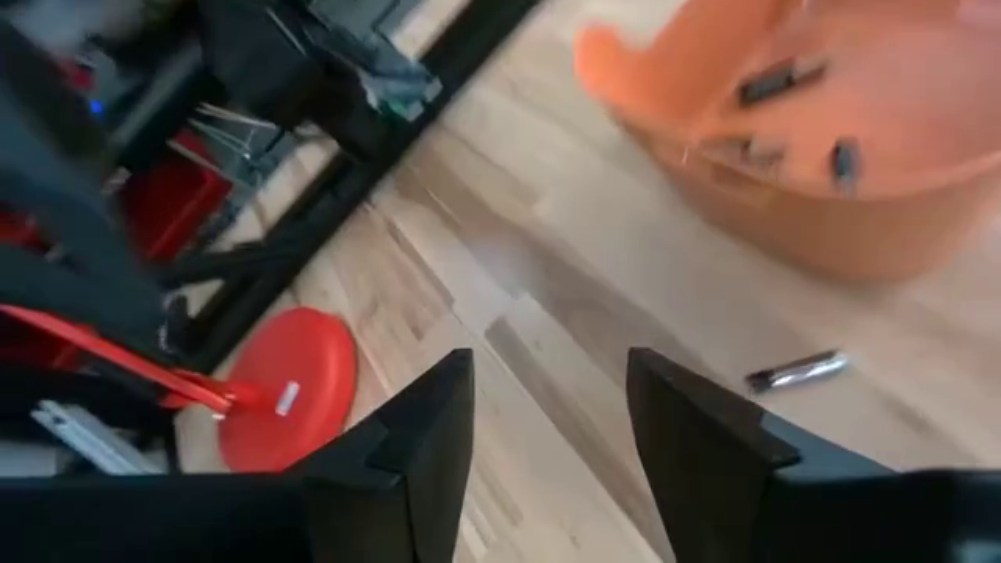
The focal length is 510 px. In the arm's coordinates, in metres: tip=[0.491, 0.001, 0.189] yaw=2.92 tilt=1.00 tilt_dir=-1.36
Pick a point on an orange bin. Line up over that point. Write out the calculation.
Orange bin: at (814, 143)
Where the gripper would land: (740, 480)
Error right in the picture: about 0.078 m
Error up in the picture: about 0.176 m
Picture right, in the arm's axes = (cos(yaw), sin(yaw)) = (cos(2.92), sin(2.92)) = (-0.976, 0.220)
Picture up, in the arm's axes = (-sin(yaw), cos(yaw)) = (-0.220, -0.976)
Move = error right * picture right + error up * picture up = 0.078 * (-0.976, 0.220) + 0.176 * (-0.220, -0.976) = (-0.115, -0.155) m
New position = tip + move = (0.491, 0.001) + (-0.115, -0.155) = (0.376, -0.154) m
Length of the move = sqrt((-0.115)^2 + (-0.155)^2) = 0.193 m
Lined up before moving (within 0.02 m)? 0.193 >= 0.02, so no
